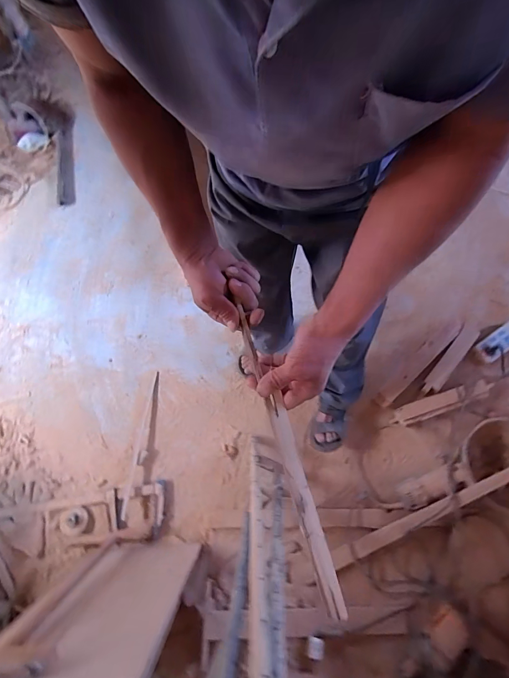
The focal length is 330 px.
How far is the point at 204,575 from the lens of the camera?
98.0 cm

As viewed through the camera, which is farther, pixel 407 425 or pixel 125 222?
pixel 125 222

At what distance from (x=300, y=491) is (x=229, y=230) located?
45.8cm

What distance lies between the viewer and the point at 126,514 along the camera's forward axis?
1.06 m

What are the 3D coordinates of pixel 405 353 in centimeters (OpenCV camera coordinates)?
(53.5, 5.2, 117.6)

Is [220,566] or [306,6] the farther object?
[220,566]

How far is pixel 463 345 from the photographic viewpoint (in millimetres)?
1193

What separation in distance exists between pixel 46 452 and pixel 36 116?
62.93 inches

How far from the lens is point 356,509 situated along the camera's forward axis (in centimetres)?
101.9

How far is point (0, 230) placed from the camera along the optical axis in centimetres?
149.3

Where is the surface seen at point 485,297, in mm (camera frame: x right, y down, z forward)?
(918, -166, 1316)

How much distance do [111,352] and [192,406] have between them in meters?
0.41

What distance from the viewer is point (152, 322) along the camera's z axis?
1340 millimetres

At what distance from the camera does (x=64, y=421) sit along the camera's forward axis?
1202mm

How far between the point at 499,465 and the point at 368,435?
40.3cm

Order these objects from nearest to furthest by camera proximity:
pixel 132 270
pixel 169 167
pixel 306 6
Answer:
pixel 306 6, pixel 169 167, pixel 132 270

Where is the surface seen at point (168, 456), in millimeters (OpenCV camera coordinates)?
(-295, 401, 1131)

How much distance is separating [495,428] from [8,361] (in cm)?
181.5

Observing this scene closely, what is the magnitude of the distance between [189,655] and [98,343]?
1.04m

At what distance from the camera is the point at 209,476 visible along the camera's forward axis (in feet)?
3.59

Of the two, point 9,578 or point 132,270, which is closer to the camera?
point 9,578

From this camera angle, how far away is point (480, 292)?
1.32m

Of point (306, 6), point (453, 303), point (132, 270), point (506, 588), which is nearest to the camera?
point (306, 6)
